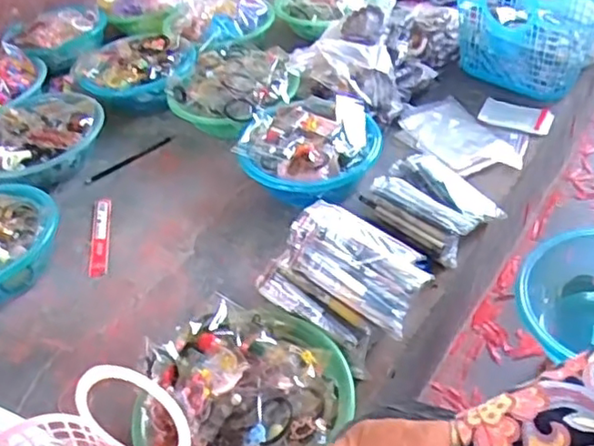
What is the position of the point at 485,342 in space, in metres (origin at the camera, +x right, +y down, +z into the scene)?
(0.308, 0.195, 1.018)

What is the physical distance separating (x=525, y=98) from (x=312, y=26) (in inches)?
19.54

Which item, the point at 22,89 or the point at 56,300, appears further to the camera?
the point at 22,89

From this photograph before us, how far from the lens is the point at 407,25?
4.117 feet

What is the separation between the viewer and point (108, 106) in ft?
4.043

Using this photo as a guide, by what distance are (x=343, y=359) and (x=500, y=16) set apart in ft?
2.496

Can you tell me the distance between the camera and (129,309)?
907mm

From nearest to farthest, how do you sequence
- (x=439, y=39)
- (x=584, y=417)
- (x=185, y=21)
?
(x=584, y=417), (x=439, y=39), (x=185, y=21)

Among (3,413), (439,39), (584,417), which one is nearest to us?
(584,417)

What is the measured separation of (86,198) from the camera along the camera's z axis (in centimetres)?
110.3

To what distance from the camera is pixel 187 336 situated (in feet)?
2.483

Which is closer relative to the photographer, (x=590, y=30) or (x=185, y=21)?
(x=590, y=30)

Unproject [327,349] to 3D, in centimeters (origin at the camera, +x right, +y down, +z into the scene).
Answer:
(3.6, 15.0, 74.9)

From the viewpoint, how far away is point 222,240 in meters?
0.988

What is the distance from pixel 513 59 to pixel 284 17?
535mm

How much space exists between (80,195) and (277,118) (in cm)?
36.9

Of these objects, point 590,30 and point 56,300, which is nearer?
point 56,300

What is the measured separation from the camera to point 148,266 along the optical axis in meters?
0.968

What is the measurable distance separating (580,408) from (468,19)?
3.262ft

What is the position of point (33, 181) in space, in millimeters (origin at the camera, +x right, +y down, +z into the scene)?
(-439, -69, 1072)

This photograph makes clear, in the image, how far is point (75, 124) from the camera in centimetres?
114.9

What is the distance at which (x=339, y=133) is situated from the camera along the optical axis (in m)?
1.037

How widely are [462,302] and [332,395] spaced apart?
365 mm
